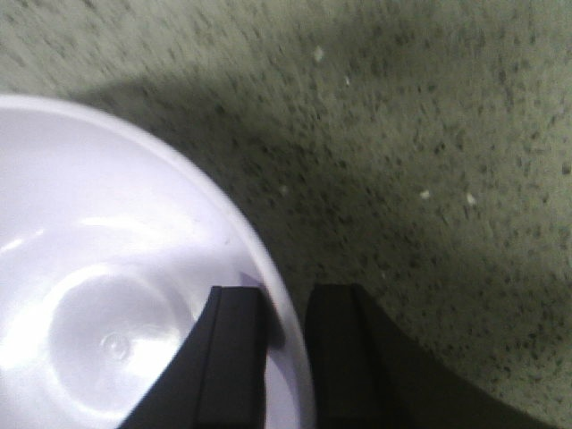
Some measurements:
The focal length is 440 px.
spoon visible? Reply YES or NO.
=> NO
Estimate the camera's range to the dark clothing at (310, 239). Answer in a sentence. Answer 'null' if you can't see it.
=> null
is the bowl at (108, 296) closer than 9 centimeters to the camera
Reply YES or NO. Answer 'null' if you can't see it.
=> NO
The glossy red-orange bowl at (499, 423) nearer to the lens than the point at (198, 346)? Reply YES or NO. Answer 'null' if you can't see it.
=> null
